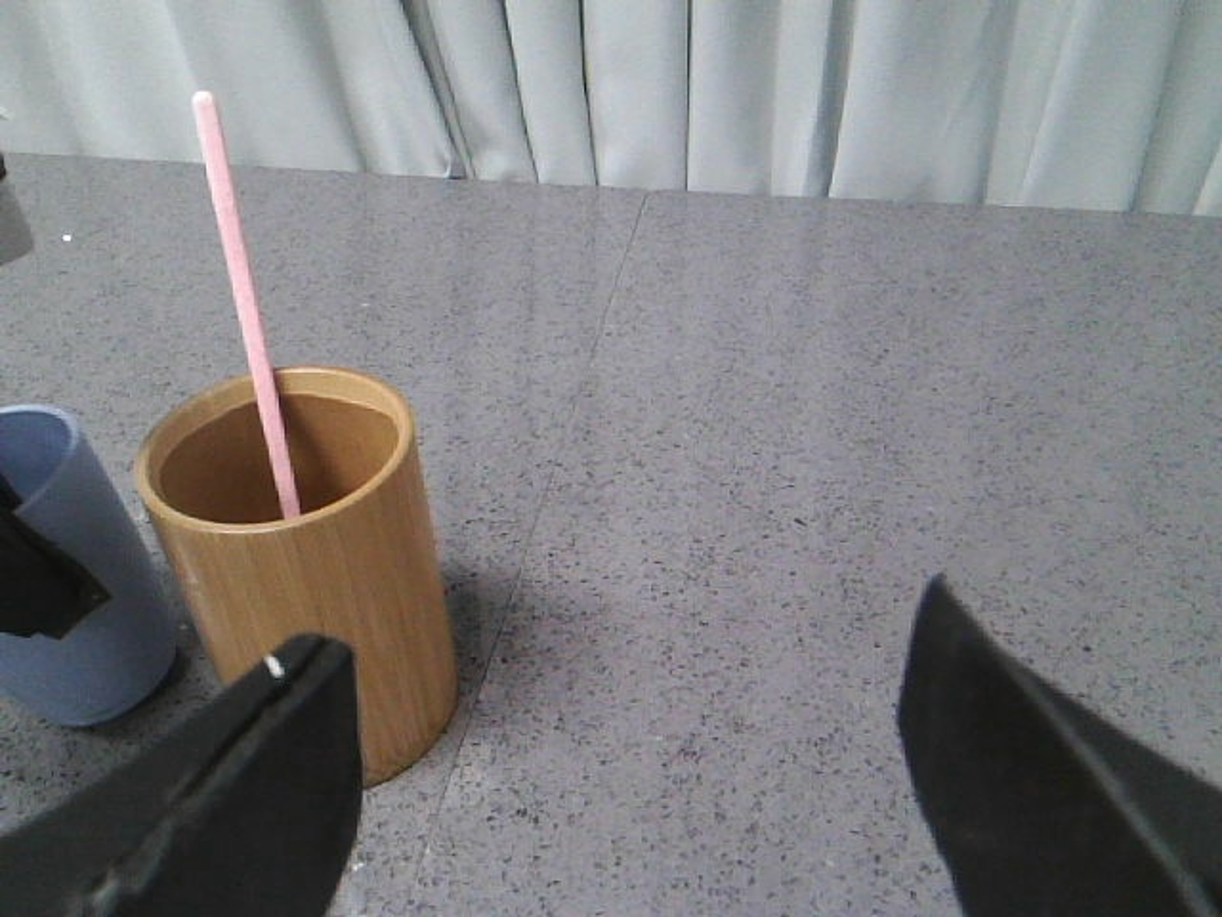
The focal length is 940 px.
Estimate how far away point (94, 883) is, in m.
0.066
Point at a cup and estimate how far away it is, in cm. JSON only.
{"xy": [346, 572], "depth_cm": 27.8}
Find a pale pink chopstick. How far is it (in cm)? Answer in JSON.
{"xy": [205, 106], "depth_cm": 28.8}
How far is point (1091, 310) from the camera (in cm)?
58.2
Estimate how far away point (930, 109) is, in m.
0.669
